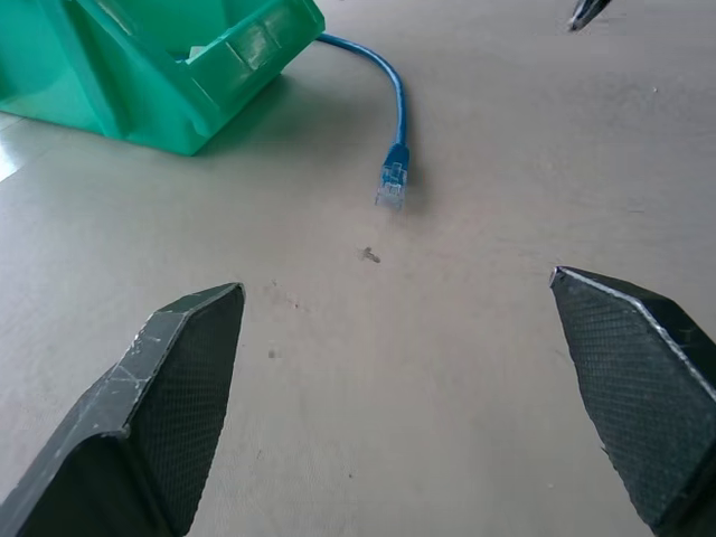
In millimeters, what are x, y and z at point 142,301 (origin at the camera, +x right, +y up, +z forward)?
(-77, -11, 157)

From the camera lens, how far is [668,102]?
23.6cm

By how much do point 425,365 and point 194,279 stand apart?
90 mm

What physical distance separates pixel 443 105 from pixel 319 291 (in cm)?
14.3

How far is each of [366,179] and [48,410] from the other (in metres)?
0.145

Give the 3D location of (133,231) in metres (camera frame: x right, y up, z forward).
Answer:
(-0.092, 0.016, 0.181)

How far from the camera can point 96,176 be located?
20.6cm

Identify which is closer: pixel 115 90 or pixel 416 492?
pixel 416 492

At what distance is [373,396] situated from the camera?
13.1cm

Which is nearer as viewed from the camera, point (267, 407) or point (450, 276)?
point (267, 407)

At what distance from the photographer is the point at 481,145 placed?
216 millimetres

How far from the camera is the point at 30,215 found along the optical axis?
18.9cm

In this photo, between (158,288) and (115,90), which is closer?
(158,288)

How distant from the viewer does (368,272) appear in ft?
0.538

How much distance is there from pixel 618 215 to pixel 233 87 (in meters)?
0.179

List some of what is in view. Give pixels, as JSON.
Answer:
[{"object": "clear plug", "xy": [389, 192]}]

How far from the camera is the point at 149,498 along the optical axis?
61mm

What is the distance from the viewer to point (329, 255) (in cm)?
17.0
